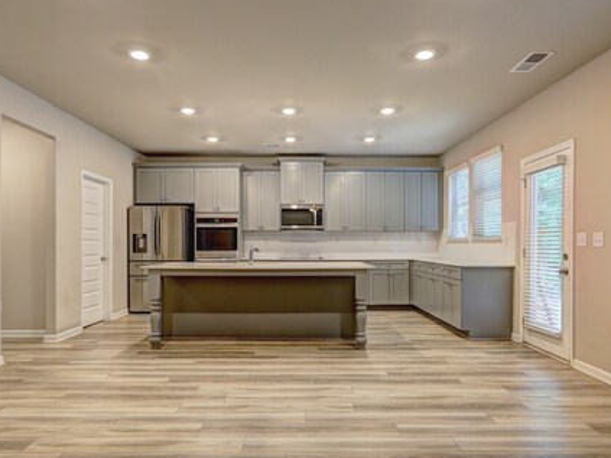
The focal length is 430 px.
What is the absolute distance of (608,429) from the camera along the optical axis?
2.71 meters

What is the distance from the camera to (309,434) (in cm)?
264

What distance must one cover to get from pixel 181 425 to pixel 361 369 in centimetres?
186

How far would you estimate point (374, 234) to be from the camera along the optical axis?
26.8ft

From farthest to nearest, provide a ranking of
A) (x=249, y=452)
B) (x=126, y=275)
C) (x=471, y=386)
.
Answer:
1. (x=126, y=275)
2. (x=471, y=386)
3. (x=249, y=452)

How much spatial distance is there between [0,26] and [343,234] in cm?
598

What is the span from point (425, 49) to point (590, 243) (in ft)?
7.47

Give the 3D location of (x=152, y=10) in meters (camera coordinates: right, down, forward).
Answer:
(-1.06, -1.51, 3.01)

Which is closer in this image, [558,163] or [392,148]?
[558,163]

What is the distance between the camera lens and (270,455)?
2359 millimetres

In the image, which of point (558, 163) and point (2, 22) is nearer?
point (2, 22)

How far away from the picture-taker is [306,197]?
25.3 feet

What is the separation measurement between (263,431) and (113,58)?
329cm

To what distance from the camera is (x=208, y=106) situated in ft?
16.7

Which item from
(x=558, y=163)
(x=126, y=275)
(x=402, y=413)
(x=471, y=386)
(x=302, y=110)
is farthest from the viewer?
(x=126, y=275)

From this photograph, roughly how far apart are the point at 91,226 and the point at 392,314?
4.89 metres

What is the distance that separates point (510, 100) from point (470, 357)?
2943 millimetres

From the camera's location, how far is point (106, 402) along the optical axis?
318 centimetres

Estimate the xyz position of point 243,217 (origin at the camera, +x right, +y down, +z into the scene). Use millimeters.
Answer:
(-1133, -204, 7825)

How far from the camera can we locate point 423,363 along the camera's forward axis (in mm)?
4239

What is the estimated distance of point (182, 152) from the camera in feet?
25.3

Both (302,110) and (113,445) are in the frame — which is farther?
(302,110)

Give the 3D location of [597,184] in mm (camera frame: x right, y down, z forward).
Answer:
(2570, -391, 3786)
